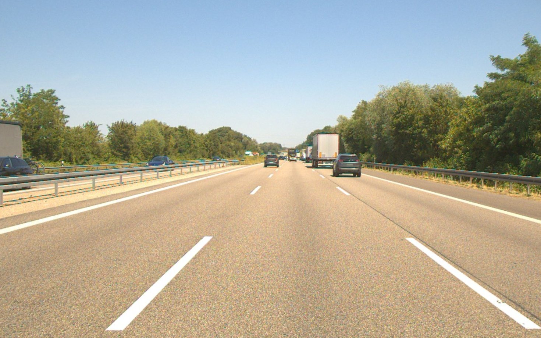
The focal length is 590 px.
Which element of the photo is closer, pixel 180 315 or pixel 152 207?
pixel 180 315

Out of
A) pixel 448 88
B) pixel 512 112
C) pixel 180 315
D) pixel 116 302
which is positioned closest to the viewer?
pixel 180 315

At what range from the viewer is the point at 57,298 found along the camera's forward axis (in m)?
6.22

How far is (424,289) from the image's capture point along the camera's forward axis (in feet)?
22.6

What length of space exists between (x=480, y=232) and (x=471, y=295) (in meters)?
5.84

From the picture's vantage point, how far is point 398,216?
1490cm

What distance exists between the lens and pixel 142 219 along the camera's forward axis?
45.8ft

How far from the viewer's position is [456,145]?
1822 inches

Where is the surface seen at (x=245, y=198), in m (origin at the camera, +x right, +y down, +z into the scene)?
(-0.86, 0.95, 20.37)

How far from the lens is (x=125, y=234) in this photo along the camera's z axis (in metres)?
11.4

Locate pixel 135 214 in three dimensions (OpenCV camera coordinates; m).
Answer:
(-3.32, 1.08, 14.94)

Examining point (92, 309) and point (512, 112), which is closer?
point (92, 309)

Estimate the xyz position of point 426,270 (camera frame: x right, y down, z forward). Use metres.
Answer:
(2.11, 1.31, 7.99)

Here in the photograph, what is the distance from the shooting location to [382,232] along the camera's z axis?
38.9 ft

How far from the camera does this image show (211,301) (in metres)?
6.30

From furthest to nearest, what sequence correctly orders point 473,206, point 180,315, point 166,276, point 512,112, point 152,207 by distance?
1. point 512,112
2. point 473,206
3. point 152,207
4. point 166,276
5. point 180,315

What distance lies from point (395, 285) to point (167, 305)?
2.71 meters

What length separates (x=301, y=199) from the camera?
20220mm

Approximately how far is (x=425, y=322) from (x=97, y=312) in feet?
10.3

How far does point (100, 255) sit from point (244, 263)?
7.40 feet

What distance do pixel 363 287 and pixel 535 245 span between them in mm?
4637

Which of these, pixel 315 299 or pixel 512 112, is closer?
pixel 315 299

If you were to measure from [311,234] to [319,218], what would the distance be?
2.81 meters
